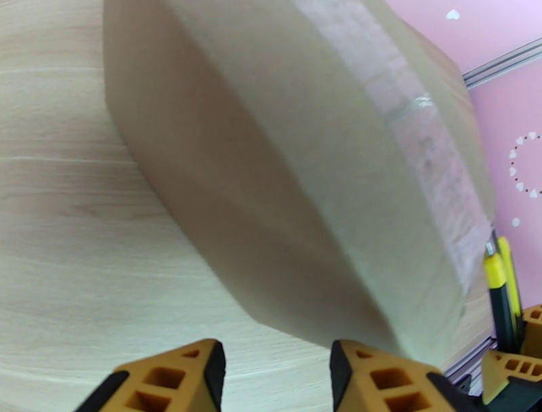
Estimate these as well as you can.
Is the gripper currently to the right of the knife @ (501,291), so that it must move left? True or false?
False.
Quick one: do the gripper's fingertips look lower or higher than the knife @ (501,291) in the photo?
Lower.
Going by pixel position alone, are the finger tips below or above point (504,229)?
Below.
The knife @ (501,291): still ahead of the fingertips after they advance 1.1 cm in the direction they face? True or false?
True.
